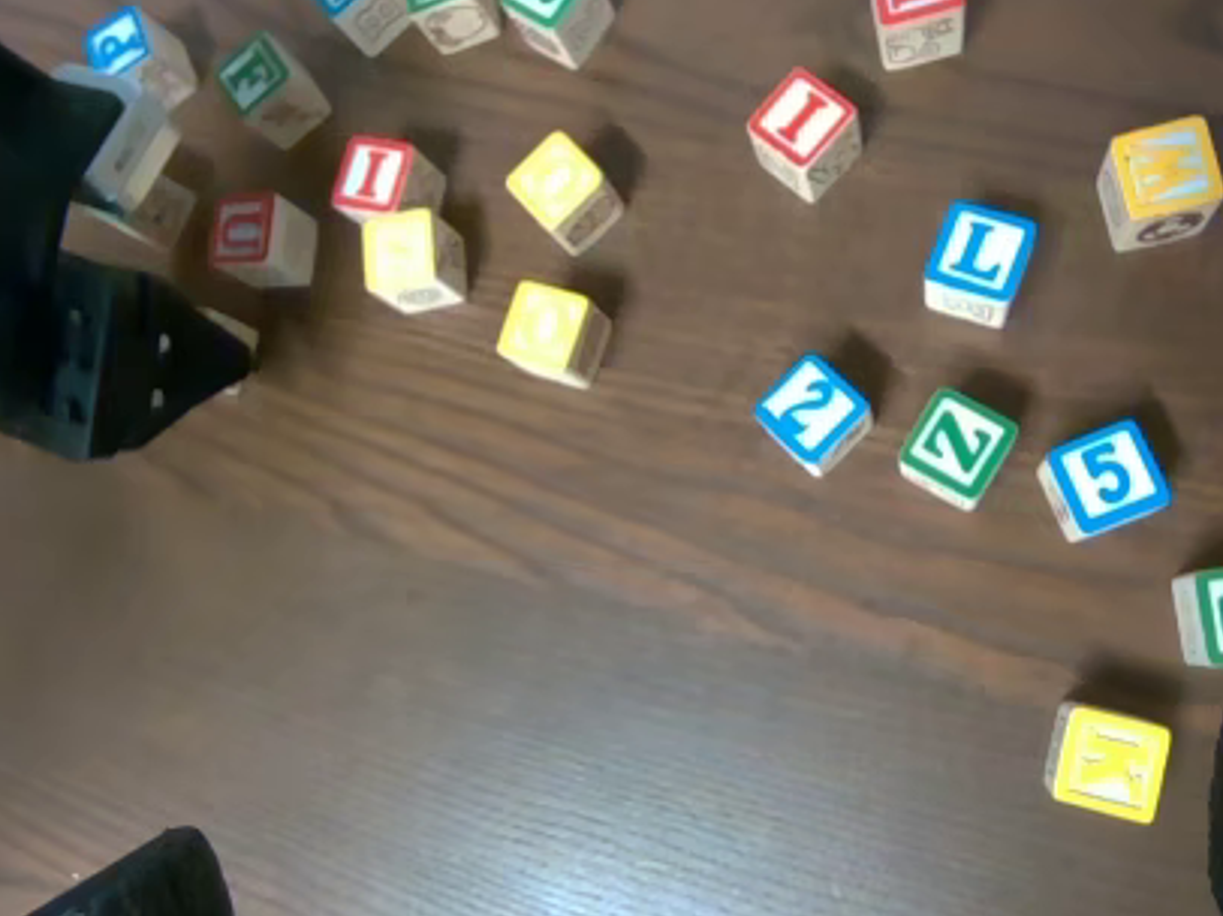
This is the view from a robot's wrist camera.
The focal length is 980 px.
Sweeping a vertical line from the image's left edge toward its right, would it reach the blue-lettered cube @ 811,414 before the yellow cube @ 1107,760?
yes
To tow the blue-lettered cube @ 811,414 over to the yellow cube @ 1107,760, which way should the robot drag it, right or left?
right
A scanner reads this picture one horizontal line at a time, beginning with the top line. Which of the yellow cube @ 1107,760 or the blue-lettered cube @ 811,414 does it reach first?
the blue-lettered cube
